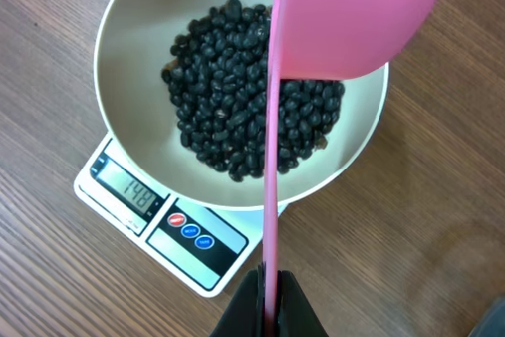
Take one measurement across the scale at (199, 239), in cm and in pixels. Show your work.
True size ≈ 15.2 cm
Opposite edges: (95, 151), (243, 262)
Size in pixels = √((243 - 95)² + (262 - 151)²) = 185 px
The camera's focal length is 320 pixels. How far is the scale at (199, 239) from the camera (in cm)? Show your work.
Depth = focal length × true size / size in pixels = 320 × 15.2 / 185 = 26.3 cm
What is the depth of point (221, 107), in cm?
22.9
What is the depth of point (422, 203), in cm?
28.0
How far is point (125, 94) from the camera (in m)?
0.202
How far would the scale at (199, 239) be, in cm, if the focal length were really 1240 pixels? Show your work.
Depth = focal length × true size / size in pixels = 1240 × 15.2 / 185 = 101.9 cm
